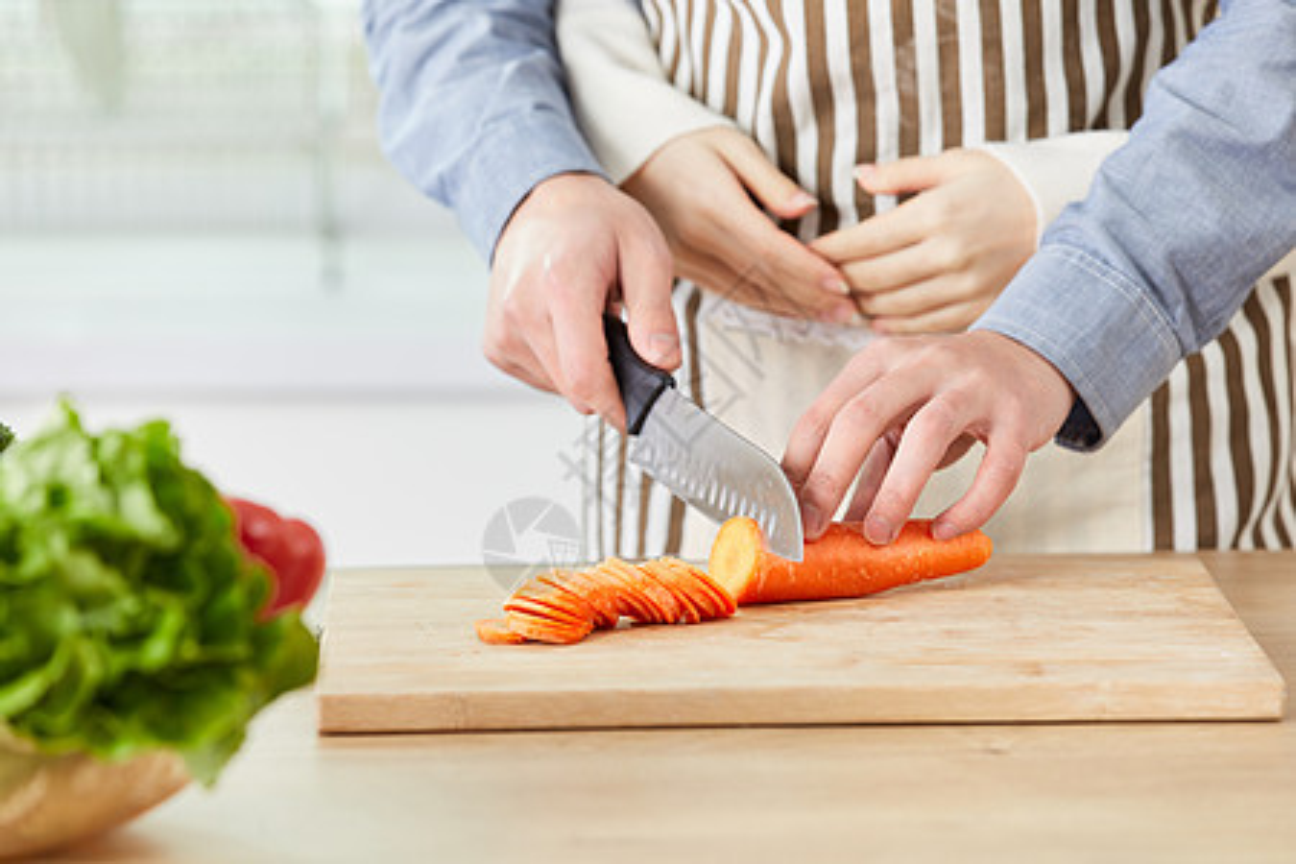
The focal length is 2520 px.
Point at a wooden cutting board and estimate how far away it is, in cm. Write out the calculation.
Pixel: (810, 652)
Opposite edges: (326, 669), (1251, 643)
Span in the image = sqrt((1251 - 326)^2 + (669 - 643)^2) = 925 px
Real span: about 37.3 cm
Depth = focal length * real span / span in the image = 2520 * 37.3 / 925 = 101.6 cm
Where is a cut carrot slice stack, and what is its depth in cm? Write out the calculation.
Pixel: (606, 603)
Opposite edges: (476, 626), (721, 588)
Span in the image = sqrt((721 - 476)^2 + (626 - 588)^2) = 248 px
Real span: about 10.4 cm
Depth = focal length * real span / span in the image = 2520 * 10.4 / 248 = 105.7 cm
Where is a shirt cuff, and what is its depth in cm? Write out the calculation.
Pixel: (1087, 338)
Opposite edges: (1029, 260), (1139, 404)
Span in the image = sqrt((1139 - 1029)^2 + (404 - 260)^2) = 181 px
Real span: about 8.2 cm
Depth = focal length * real span / span in the image = 2520 * 8.2 / 181 = 114.2 cm
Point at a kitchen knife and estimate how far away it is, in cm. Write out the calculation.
Pixel: (701, 450)
Opposite edges: (606, 332), (802, 548)
Span in the image = sqrt((802 - 606)^2 + (548 - 332)^2) = 292 px
Real span: about 12.9 cm
Depth = focal length * real span / span in the image = 2520 * 12.9 / 292 = 111.3 cm
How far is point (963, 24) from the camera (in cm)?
126.0
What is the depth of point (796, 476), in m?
1.114
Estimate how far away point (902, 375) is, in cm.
109.8
